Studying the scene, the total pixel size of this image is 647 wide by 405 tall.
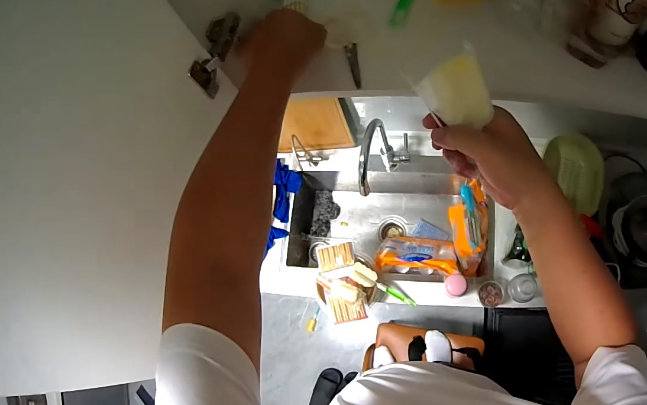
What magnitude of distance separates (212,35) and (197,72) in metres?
0.06

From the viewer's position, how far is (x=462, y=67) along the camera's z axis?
30.9cm

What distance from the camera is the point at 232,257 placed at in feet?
0.93

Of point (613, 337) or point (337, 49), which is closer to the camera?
point (613, 337)

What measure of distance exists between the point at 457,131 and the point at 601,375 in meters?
0.30

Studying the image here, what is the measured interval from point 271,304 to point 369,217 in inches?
30.30

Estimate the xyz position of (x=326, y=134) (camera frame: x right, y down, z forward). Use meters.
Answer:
(0.007, -0.236, 1.256)

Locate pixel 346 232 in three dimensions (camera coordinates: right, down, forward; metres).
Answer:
(0.095, 0.123, 1.486)

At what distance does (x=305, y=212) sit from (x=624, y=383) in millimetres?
1300

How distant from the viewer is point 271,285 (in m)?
1.24

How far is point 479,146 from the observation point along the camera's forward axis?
12.60 inches

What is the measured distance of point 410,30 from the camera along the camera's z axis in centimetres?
45.2

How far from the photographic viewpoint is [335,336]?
197.0 centimetres

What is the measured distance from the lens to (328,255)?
1.17 metres

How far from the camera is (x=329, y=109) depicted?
3.668 feet

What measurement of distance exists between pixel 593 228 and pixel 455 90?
82.2 centimetres

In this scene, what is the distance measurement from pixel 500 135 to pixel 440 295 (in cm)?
90.1

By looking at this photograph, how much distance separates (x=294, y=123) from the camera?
115.2 centimetres

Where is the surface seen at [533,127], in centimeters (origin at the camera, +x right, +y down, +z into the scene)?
(66.3, -25.7, 101.8)
